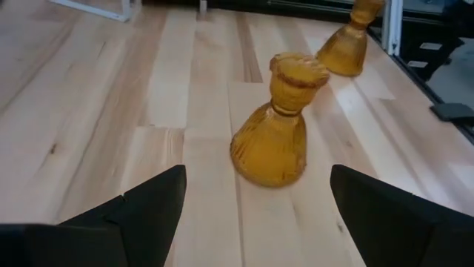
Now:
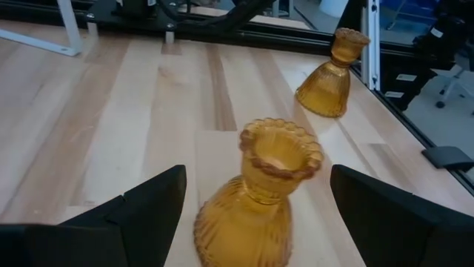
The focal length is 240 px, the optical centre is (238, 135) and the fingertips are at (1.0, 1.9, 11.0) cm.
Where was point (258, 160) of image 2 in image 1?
[283, 75]
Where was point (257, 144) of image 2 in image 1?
[282, 68]
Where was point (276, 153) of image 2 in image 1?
[295, 75]
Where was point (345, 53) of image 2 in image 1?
[363, 15]
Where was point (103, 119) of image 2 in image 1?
[154, 70]
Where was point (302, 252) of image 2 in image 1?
[314, 170]
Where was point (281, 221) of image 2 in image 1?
[298, 134]
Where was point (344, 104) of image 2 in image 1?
[360, 64]
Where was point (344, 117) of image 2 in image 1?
[360, 77]
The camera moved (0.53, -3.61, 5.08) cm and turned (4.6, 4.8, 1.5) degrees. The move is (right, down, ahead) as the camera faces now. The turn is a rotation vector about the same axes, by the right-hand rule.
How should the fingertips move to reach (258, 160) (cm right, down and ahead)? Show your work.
In image 1: (283, 75)
Lens distortion: small
Without the rotation = (283, 75) rotated by (-4.6, -4.8, -1.5) degrees = (261, 95)
Shift in y = 95 − 160 = -65 px
Pixels from centre = 95 − 135 = -40 px
Depth = (focal length × move down − pixels from centre × move ahead) / shift = (240 × (-3.61) − (-40) × 5.08) / (-65) = (-866.4 − (-203.2)) / (-65) = -663.2 / (-65) = 10.2 cm
Right of the camera = (x − centre x) × depth / focal length = (258 − 238) × 10.2 / 240 = 0.8 cm
Down from the camera = (y − centre y) × depth / focal length = (160 − 135) × 10.2 / 240 = 1.1 cm
From the fingertips = (right, down, depth) − fingertips = (0.8, 1.1, 10.2) − (1.0, 1.9, 11.0) = (-0.2, -0.8, -0.8) cm
Between the fingers? maybe
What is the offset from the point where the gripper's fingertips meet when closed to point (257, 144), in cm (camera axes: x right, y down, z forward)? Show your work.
In image 1: (282, 68)
Lens distortion: small
Without the rotation = (282, 68) rotated by (-4.6, -4.8, -1.5) degrees = (259, 88)
Shift in y = 88 − 144 = -56 px
Pixels from centre = 88 − 135 = -47 px
Depth = (focal length × move down − pixels from centre × move ahead) / shift = (240 × (-3.61) − (-47) × 5.08) / (-56) = (-866.4 − (-238.76)) / (-56) = -627.64 / (-56) = 11.2 cm
Right of the camera = (x − centre x) × depth / focal length = (257 − 238) × 11.2 / 240 = 0.9 cm
Down from the camera = (y − centre y) × depth / focal length = (144 − 135) × 11.2 / 240 = 0.4 cm
From the fingertips = (right, down, depth) − fingertips = (0.9, 0.4, 11.2) − (1.0, 1.9, 11.0) = (-0.1, -1.5, 0.2) cm
Between the fingers? maybe
